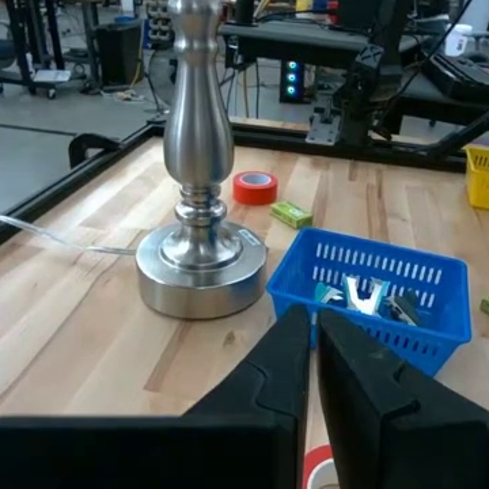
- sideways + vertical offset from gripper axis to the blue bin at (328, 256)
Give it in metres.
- 0.043 metres to the right, 0.099 metres down
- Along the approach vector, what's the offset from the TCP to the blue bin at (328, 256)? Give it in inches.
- 12.0 inches
